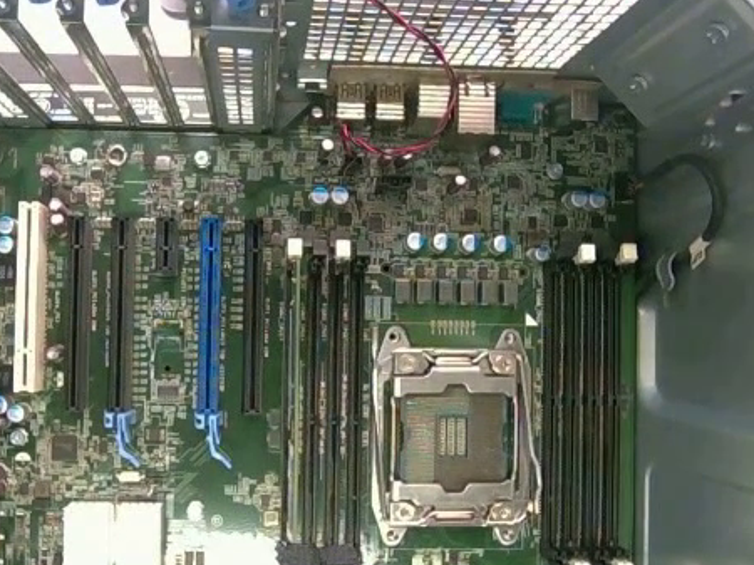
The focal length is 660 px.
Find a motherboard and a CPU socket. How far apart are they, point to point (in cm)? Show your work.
Motherboard: pixel (247, 344), depth ≈ 31.1 cm
CPU socket: pixel (456, 463), depth ≈ 31.2 cm
Gap in the image plane ≈ 11.4 cm
Depth gap = 31.2 - 31.1 = 0.1 cm
Total distance = √(gap in the image plane² + depth gap²) = √(11.4² + 0.1²) = 11.4 cm
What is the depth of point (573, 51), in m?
0.27
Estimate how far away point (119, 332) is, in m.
0.31
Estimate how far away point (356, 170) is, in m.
0.32
